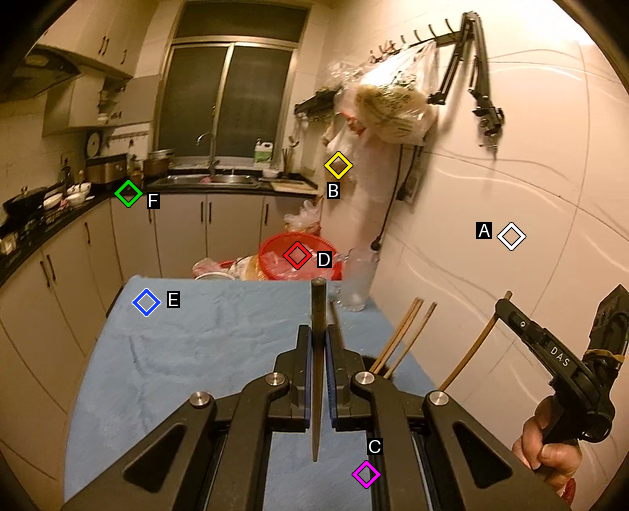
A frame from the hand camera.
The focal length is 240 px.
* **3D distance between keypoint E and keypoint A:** 837 mm.
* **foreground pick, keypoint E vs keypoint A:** Keypoint A.
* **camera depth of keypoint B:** 1002 mm.
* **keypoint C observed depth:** 259 mm.
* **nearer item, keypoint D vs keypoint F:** Keypoint D.
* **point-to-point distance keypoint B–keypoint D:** 459 mm.
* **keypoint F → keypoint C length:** 1751 mm.
